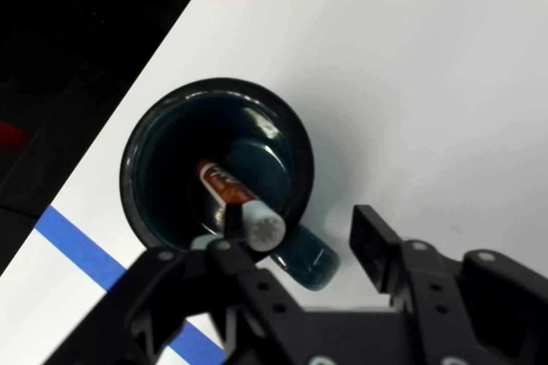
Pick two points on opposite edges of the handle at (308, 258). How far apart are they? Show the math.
True size: about 2.5 cm
Edge pixels: (292, 277), (324, 241)
Size in pixels = sqrt((324 - 292)^2 + (277 - 241)^2) = 48 px
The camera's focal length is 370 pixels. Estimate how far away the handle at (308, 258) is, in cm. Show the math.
Depth = focal length * true size / size in pixels = 370 * 2.5 / 48 = 19.3 cm
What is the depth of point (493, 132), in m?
0.252
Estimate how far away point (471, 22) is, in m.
0.265
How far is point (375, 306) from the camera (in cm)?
25.1
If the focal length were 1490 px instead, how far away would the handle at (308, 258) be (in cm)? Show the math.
Depth = focal length * true size / size in pixels = 1490 * 2.5 / 48 = 77.6 cm
